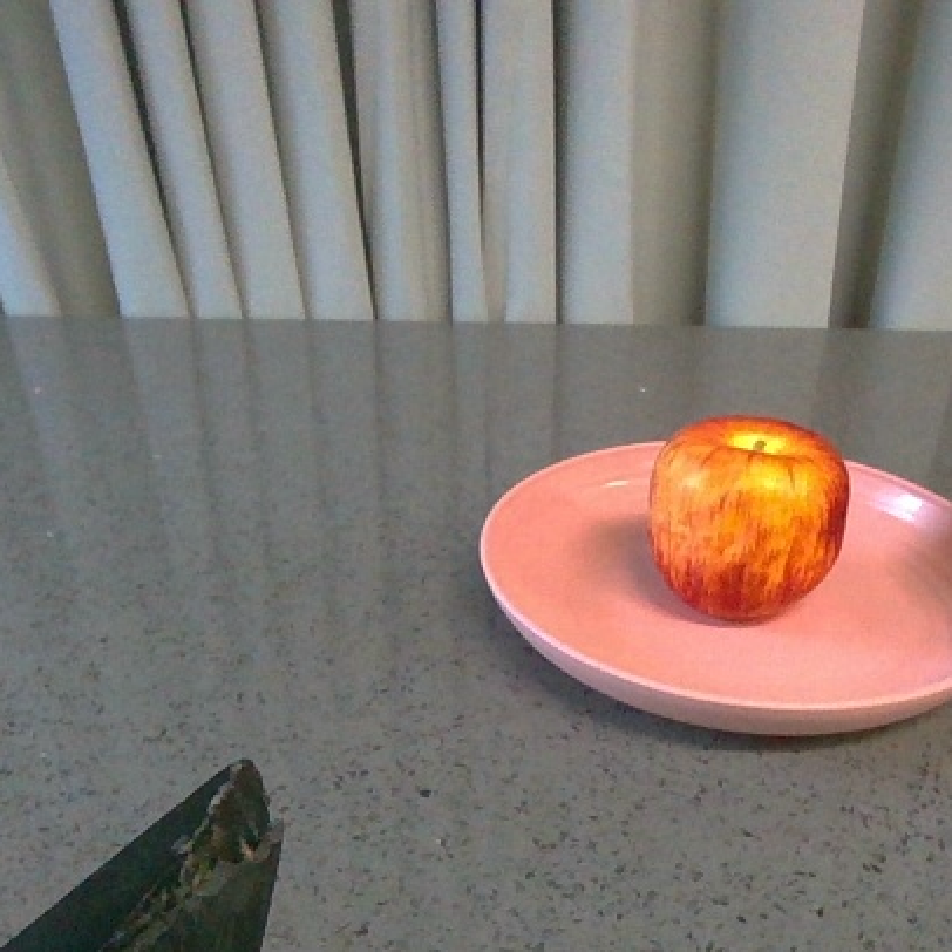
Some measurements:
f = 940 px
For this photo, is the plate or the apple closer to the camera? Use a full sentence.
Between the apple and the plate, the nearer to the camera turns out to be the apple.
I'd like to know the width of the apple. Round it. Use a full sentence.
The span of the apple from edge to edge is 7 cm.
